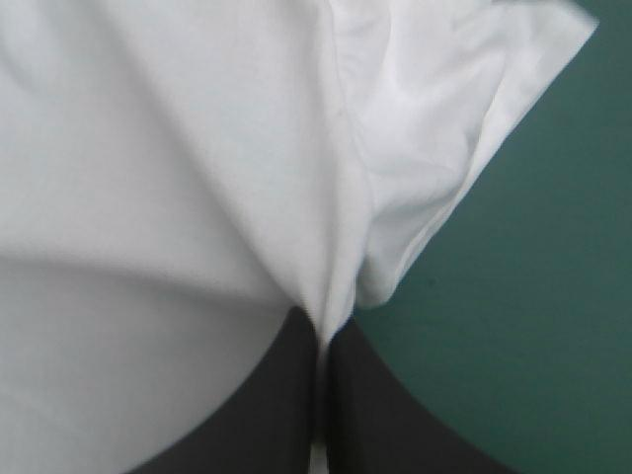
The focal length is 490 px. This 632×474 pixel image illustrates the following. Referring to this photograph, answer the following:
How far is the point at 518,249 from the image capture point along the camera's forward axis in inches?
9.75

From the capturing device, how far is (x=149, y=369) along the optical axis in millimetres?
243

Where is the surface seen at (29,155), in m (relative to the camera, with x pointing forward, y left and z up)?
(0.240, 0.139, 0.029)

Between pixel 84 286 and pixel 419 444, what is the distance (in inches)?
8.54

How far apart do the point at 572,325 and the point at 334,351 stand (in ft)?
0.66

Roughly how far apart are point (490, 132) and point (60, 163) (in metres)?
0.21

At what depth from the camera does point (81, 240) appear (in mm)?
238

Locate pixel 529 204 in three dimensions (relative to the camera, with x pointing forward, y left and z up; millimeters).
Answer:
(246, -108, 5)

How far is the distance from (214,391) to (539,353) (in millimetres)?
165

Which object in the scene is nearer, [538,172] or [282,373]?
[282,373]

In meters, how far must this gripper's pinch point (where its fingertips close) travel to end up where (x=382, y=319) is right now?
0.13

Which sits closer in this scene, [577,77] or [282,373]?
[282,373]

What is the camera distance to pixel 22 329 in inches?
9.56

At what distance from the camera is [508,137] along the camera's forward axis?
244 mm

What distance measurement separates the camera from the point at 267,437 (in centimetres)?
6.8

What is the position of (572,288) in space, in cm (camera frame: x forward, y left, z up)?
(24.9, -13.0, -3.8)

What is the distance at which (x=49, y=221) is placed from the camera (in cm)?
23.8

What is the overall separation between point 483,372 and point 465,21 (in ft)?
0.57

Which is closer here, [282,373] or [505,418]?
[282,373]

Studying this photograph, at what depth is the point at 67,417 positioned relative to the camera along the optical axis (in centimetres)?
24.3

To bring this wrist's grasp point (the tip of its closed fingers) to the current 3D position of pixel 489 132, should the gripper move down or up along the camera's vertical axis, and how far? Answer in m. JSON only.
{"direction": "up", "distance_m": 0.072}

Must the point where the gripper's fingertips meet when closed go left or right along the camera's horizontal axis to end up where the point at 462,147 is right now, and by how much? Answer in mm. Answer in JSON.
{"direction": "right", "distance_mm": 67}

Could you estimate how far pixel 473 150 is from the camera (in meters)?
0.23

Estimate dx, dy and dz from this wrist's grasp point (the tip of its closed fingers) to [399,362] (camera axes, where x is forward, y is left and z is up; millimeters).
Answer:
(129, -42, -44)

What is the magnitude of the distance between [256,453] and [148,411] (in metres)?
0.21
